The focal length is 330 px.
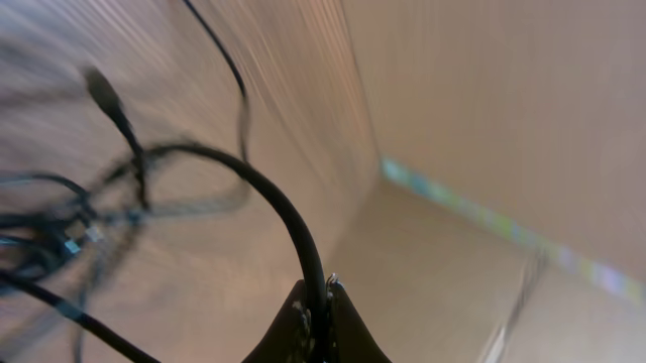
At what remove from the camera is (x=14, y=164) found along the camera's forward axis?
21.8 cm

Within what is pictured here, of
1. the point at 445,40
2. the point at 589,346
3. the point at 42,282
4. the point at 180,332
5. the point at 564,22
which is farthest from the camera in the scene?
the point at 589,346

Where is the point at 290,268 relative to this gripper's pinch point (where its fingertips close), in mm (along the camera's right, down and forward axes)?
(-71, 151, 604)

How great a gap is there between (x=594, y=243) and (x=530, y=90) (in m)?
0.42

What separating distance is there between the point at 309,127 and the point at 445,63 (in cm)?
21.1

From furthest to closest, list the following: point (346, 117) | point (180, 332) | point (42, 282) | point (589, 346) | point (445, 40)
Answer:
1. point (589, 346)
2. point (346, 117)
3. point (180, 332)
4. point (445, 40)
5. point (42, 282)

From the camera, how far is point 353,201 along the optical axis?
851 millimetres

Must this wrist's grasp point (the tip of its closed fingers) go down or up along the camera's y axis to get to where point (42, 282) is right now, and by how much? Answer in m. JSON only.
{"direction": "down", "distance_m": 0.050}

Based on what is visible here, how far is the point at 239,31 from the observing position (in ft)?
1.05

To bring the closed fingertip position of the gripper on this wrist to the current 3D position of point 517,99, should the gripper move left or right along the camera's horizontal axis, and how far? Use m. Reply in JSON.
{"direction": "right", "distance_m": 0.244}

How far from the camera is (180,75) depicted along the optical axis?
28.9 centimetres

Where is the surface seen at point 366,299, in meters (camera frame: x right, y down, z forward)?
(0.110, 0.302, 0.838)

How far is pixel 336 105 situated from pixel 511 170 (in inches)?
12.67

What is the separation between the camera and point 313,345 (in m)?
0.08

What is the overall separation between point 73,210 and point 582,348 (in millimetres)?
928

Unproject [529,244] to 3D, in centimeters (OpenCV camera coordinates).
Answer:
(49.8, 15.2, 78.8)

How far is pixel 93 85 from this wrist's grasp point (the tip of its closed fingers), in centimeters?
24.0

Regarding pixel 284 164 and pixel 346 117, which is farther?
pixel 346 117

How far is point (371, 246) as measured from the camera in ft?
2.90

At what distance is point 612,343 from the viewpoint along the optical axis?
681 millimetres

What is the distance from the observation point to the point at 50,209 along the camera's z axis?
24.9 centimetres

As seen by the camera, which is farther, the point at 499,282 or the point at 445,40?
the point at 499,282

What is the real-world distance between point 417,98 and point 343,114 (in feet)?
0.42

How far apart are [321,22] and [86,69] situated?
28.0cm

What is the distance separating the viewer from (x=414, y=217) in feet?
2.89

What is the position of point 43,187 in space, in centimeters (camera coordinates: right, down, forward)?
(-20.5, 0.4, 23.8)

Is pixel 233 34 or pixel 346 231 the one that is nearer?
pixel 233 34
